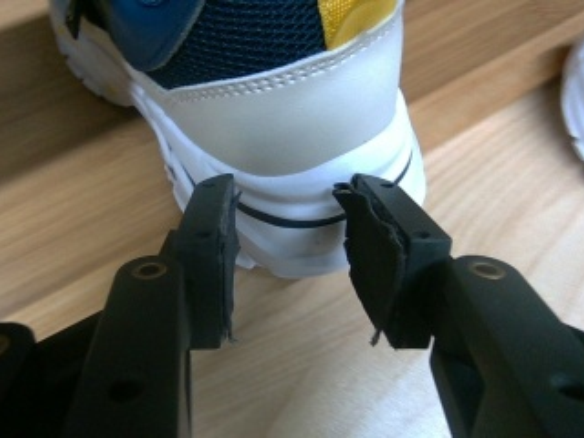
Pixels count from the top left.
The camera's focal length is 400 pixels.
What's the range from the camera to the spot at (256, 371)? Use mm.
Around 132 millimetres.
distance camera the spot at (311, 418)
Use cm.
I'd estimate 13 centimetres.
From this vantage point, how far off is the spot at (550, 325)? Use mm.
63 millimetres.
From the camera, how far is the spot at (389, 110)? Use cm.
Close to 12 centimetres.
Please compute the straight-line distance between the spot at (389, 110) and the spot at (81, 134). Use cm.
It's about 13 centimetres.
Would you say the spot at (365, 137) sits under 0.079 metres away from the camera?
No.
